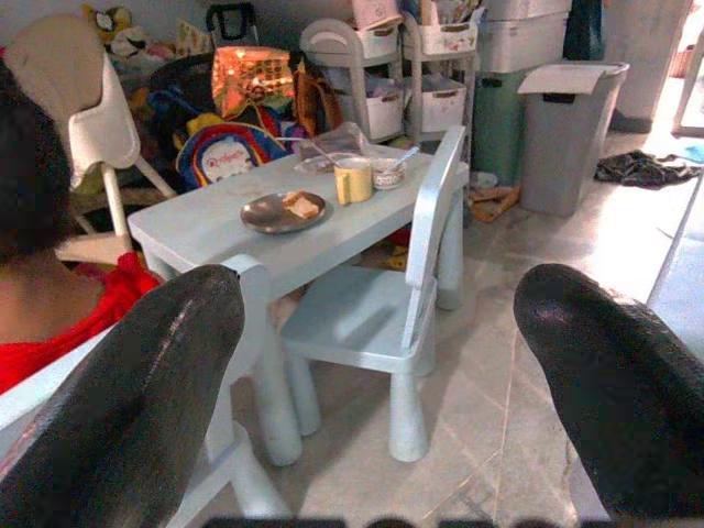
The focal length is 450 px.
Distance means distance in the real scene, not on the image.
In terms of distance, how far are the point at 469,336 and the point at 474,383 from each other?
17.4 centimetres

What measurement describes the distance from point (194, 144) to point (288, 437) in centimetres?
88.4

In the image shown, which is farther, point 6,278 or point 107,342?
point 6,278

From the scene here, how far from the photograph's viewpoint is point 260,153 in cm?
138.1

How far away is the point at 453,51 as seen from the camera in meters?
1.52

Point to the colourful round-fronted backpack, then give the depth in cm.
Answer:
(224, 156), 134.5 cm

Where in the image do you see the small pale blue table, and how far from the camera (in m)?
(232, 235), 0.898 m

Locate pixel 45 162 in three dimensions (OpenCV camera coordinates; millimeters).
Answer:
(-277, -91, 399)

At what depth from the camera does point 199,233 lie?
921mm

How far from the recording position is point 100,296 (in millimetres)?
477

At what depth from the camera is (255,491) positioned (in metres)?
0.75

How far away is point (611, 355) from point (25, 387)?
426 millimetres

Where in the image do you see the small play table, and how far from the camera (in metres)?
(276, 235), 0.883 metres

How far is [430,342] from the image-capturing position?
43.06 inches

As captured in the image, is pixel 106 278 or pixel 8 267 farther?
pixel 106 278

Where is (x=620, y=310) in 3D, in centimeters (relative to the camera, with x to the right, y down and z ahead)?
(4.6, 0.8, 7.8)

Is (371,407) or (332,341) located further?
(371,407)

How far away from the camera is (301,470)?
94.7 centimetres

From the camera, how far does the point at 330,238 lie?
85.6cm

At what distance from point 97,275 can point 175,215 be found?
0.55 m
